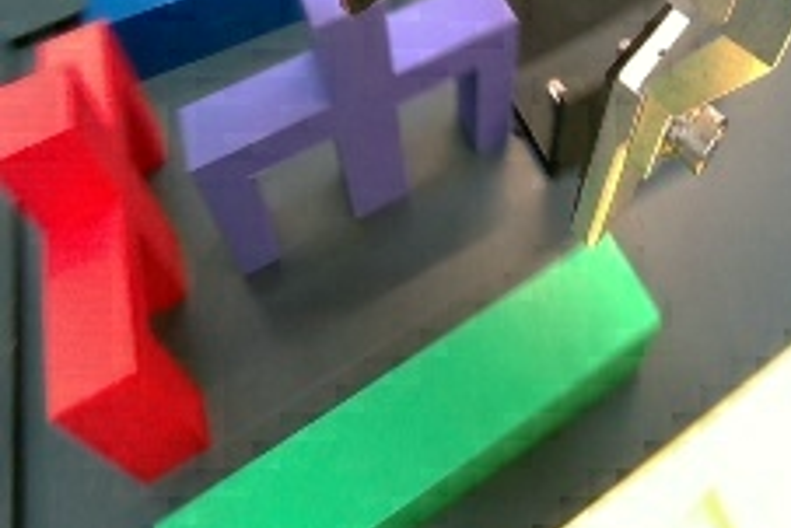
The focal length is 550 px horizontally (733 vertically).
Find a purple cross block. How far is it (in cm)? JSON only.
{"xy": [351, 89], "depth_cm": 23.9}
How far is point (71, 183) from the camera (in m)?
0.21
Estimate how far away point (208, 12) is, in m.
0.34
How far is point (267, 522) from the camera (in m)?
0.19
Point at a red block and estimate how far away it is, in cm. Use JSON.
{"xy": [78, 134], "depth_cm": 20.1}
